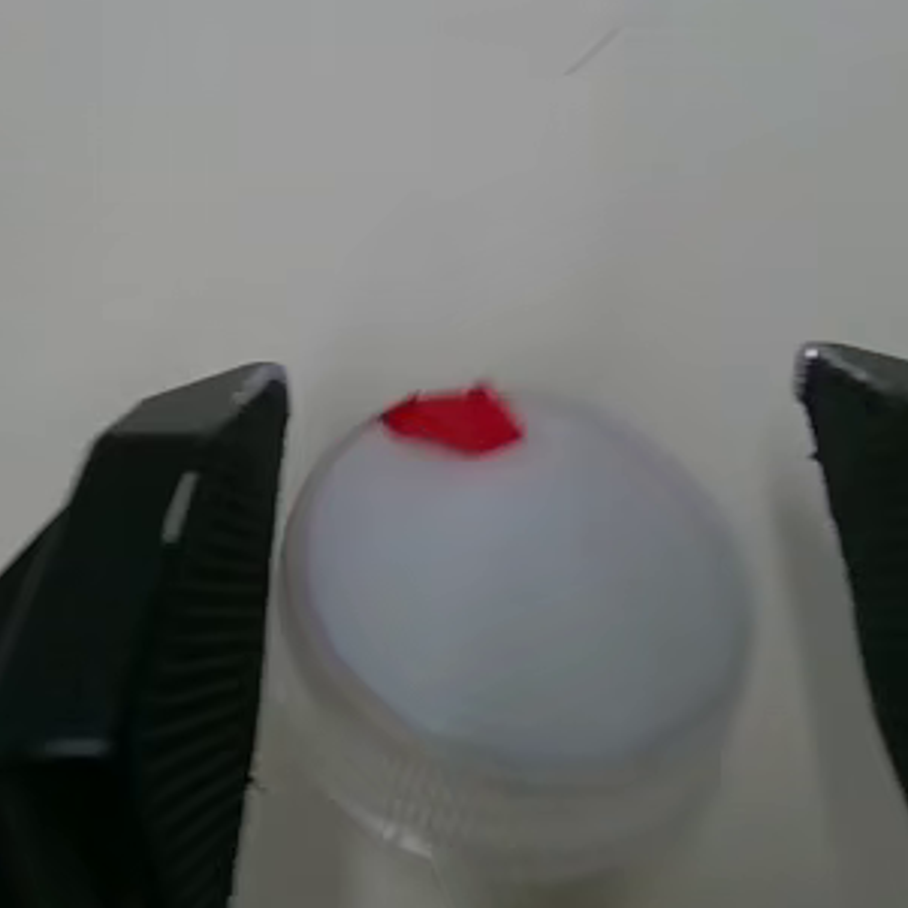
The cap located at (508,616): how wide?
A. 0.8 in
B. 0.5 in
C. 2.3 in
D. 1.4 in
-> D.
